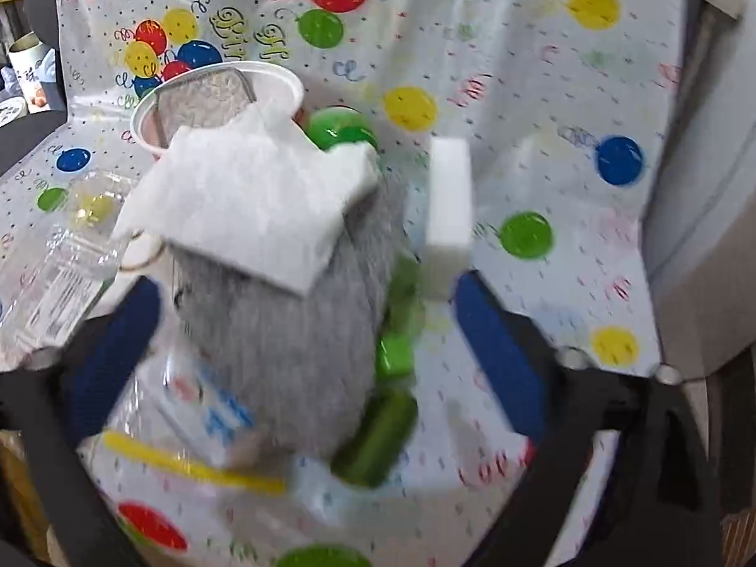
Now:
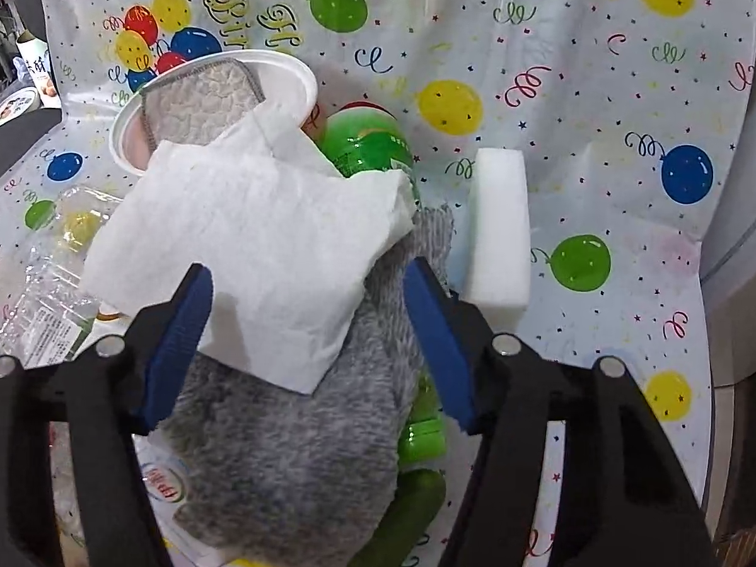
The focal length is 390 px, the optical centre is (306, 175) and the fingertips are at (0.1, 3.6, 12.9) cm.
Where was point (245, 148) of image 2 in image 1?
[250, 130]
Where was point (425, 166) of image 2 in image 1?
[390, 157]
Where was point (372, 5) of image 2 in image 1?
[348, 26]
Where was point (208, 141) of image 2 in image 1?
[219, 126]
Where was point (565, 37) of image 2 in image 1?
[505, 50]
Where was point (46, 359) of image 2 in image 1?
[69, 310]
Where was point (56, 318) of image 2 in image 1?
[77, 278]
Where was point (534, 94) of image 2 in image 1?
[479, 96]
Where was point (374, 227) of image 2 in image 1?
[349, 181]
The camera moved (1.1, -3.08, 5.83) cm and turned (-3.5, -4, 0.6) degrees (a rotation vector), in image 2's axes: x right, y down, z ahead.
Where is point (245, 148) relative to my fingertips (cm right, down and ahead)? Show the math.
Same point in image 1: (250, 130)
Lens distortion: small
With the camera's turn undone = (250, 130) rotated by (3.5, 4, -0.6) degrees = (277, 107)
Parallax in y = 107 - 148 = -41 px
Pixels from centre = 107 - 175 = -68 px
Depth = (focal length × move down - pixels from centre × move ahead) / parallax = (390 × (-3.08) - (-68) × 5.83) / (-41) = (-1201.2 - (-396.44)) / (-41) = -804.76 / (-41) = 19.6 cm
Right of the camera = (x - centre x) × depth / focal length = (245 - 306) × 19.6 / 390 = -3.1 cm
Down from the camera = (y - centre y) × depth / focal length = (148 - 175) × 19.6 / 390 = -1.4 cm
Offset = (right, down, depth) - fingertips = (-3.1, -1.4, 19.6) - (0.1, 3.6, 12.9) = (-3.2, -5.0, 6.7) cm
Between the fingers? no
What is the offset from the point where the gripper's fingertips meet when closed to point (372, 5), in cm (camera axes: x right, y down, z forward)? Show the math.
Same point in image 1: (348, 26)
Lens distortion: small
With the camera's turn undone = (348, 26) rotated by (3.5, 4, -0.6) degrees = (376, -4)
Parallax in y = -4 - 5 = -9 px, too small to triangulate
Depth by eye ≈ 24.6 cm
Right of the camera ≈ 4.5 cm
Down from the camera ≈ -11.6 cm
Offset = (right, down, depth) - fingertips = (4.5, -11.6, 24.6) - (0.1, 3.6, 12.9) = (4.4, -15.2, 11.7) cm
Between the fingers? no
